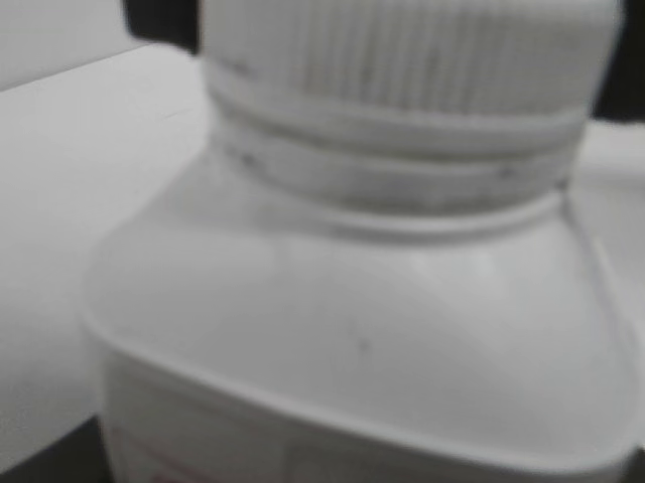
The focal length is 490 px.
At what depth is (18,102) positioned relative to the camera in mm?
367

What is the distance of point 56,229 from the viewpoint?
0.733 ft

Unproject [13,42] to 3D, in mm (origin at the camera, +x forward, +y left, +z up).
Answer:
(400, 248, 146)

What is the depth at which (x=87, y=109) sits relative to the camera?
1.189ft

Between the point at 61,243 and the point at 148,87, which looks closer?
the point at 61,243

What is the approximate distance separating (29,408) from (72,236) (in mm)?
94

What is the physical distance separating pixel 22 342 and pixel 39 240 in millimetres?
64

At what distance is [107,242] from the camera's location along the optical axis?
215 mm

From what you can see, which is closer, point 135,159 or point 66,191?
point 66,191

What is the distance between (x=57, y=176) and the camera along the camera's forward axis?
268 mm

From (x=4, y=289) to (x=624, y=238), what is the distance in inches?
10.65

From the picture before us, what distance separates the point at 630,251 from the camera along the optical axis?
23.2 cm

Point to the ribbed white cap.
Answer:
(404, 49)

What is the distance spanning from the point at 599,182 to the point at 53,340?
0.291 metres

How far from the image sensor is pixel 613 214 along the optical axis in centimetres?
26.2

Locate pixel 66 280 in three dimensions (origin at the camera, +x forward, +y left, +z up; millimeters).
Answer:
(193, 99, -22)

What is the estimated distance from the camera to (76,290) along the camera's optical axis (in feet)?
0.620

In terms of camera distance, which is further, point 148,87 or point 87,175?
point 148,87
